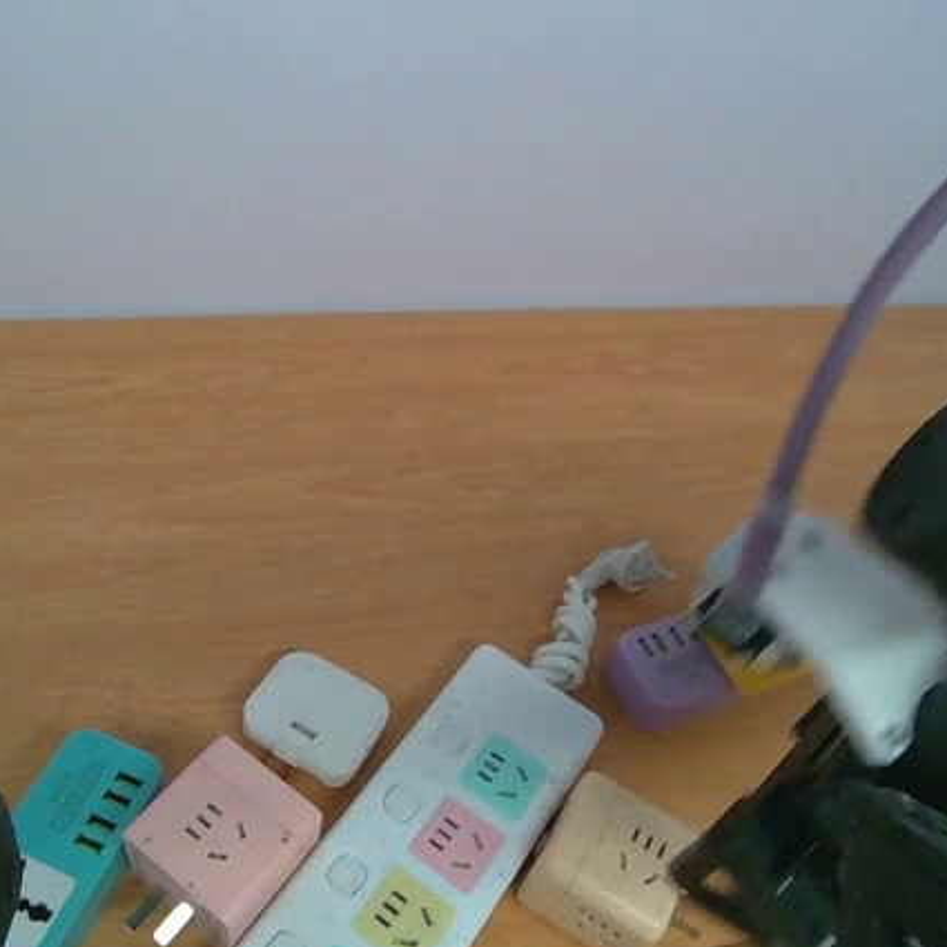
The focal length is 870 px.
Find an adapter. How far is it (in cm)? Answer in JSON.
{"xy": [221, 841], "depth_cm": 35.3}
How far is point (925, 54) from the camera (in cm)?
61.4
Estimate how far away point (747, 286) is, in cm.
75.1
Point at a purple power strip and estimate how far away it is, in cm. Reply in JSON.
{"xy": [667, 678], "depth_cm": 47.1}
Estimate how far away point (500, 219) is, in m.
0.642
